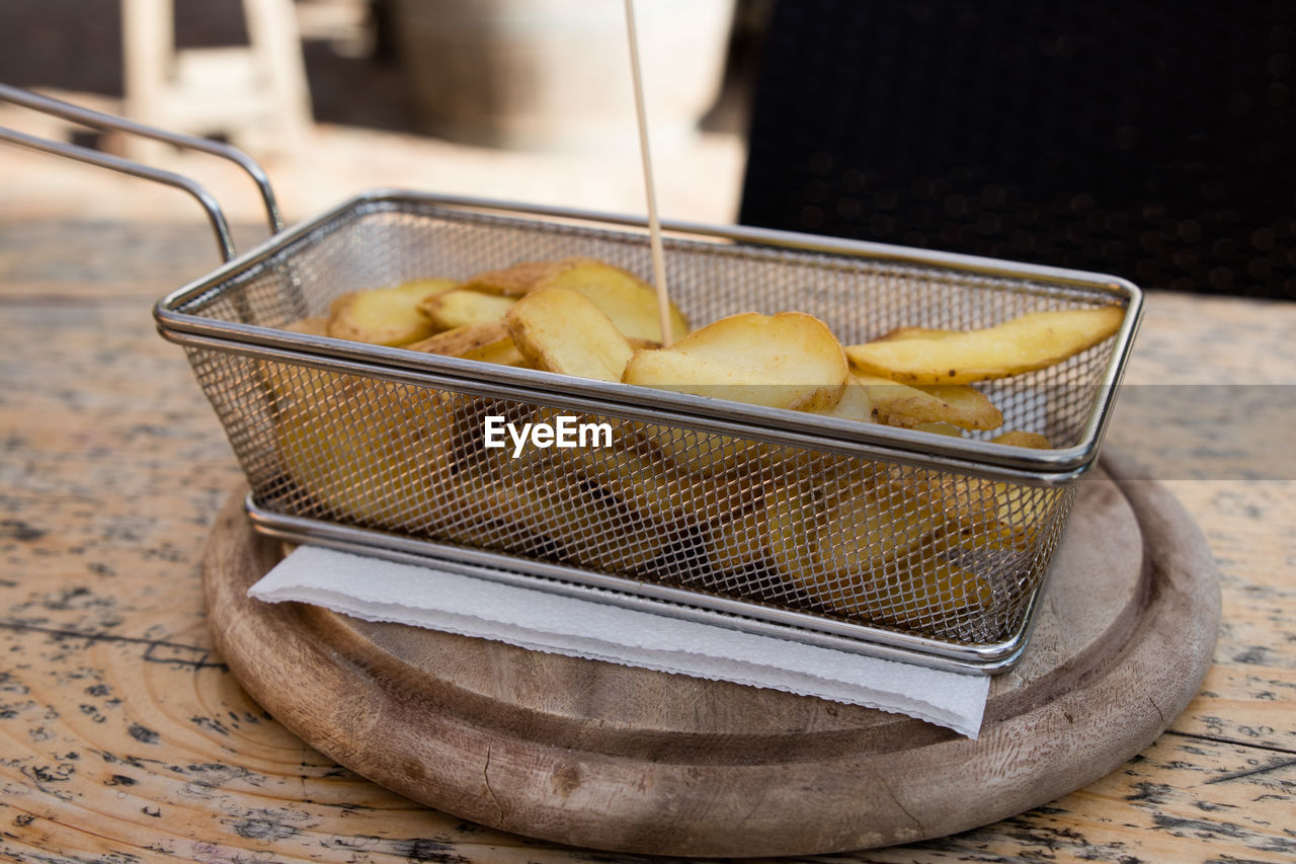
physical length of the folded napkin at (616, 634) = 16.0 centimetres.
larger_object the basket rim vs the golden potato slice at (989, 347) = The basket rim.
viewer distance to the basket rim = 32.4 centimetres.
